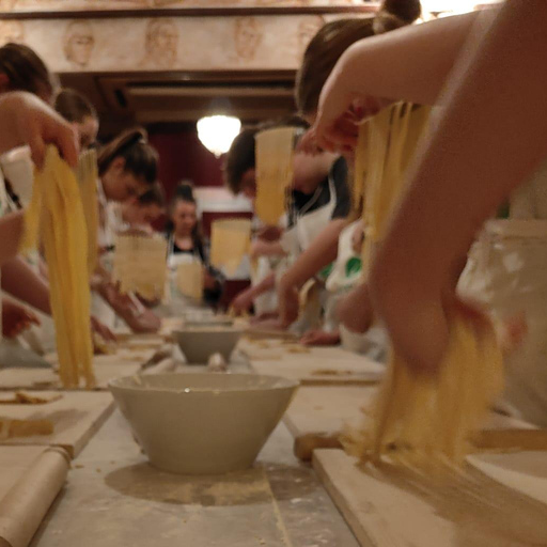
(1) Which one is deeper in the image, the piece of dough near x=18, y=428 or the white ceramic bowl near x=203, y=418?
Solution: piece of dough
